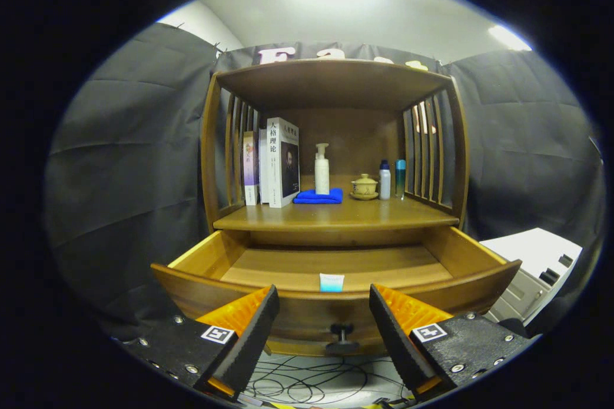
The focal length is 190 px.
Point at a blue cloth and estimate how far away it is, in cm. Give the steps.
Location: (307, 196)
Endpoints: (296, 195), (342, 195)
Apparent size = 342 - 296 = 46 px
Real size ≈ 13.1 cm
Distance from the camera = focal length × real size / apparent size = 190 × 13.1 / 46 = 54.1 cm
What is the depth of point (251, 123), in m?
0.52
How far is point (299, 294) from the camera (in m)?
0.16
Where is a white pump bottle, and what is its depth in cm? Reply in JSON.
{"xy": [320, 162], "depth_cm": 56.9}
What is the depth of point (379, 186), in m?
0.58
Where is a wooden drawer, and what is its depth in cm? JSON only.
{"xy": [443, 268], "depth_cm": 35.3}
